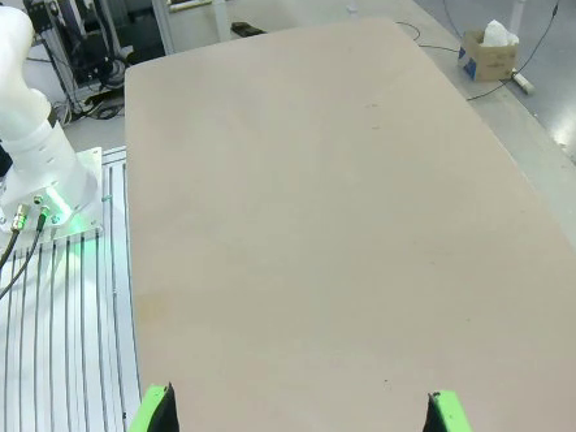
**Does the gap between the lens and the small cardboard box seen at (494, 51) exceed 280 centimetres? Yes or no?**
no

**Which object, point (333, 50) or point (146, 12), has more distance to the camera?**
point (146, 12)

**What's the camera depth reading for point (324, 30)? A rough figure will do. Don't use digits.**
ninety-seven centimetres

**For my depth test, please say which of point (403, 57) and point (73, 81) is the farther object.**
point (73, 81)

**What's the camera depth reading for point (48, 89)? A rough figure will do. Don't use digits.**
two hundred twenty-eight centimetres

